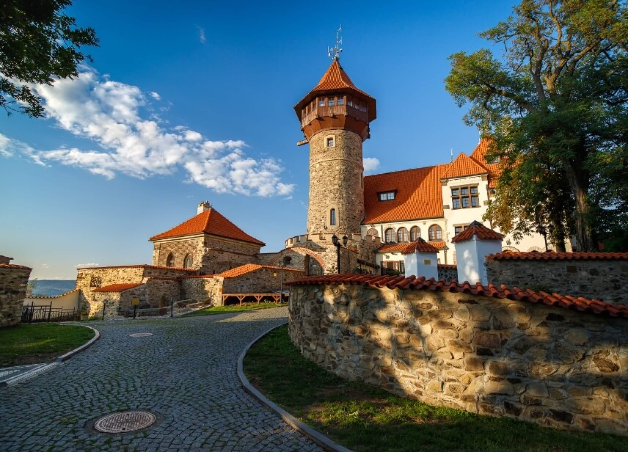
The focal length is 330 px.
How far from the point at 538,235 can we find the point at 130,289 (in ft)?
98.2

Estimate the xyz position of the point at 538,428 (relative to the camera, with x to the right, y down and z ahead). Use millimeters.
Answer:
(3163, 2846, 4625)

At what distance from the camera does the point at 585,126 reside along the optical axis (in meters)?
14.9

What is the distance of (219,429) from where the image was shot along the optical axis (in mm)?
4801

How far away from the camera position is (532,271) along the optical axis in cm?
1075

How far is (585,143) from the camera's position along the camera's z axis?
51.4ft

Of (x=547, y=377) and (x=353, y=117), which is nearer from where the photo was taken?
(x=547, y=377)

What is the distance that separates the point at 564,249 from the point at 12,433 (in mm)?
23063

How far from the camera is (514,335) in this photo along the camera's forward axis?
5.05 meters

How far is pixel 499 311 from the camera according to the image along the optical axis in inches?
204

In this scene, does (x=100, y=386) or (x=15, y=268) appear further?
(x=15, y=268)

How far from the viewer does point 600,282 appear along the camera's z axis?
33.3 feet

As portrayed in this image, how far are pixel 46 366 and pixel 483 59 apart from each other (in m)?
23.3

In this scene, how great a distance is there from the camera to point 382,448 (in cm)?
411

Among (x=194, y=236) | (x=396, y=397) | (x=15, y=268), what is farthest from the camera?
(x=194, y=236)

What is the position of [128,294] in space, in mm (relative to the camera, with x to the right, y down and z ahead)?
(-12339, 4590, 21891)

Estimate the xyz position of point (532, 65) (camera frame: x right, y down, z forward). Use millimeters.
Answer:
(12923, -9490, 19375)

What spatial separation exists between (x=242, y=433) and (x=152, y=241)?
1245 inches

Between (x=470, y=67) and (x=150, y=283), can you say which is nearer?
(x=470, y=67)

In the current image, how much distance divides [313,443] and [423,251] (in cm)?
840

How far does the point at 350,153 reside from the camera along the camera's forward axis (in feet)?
110

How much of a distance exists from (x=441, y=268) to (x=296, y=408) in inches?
572

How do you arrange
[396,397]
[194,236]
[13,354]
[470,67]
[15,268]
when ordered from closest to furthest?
[396,397], [13,354], [15,268], [470,67], [194,236]
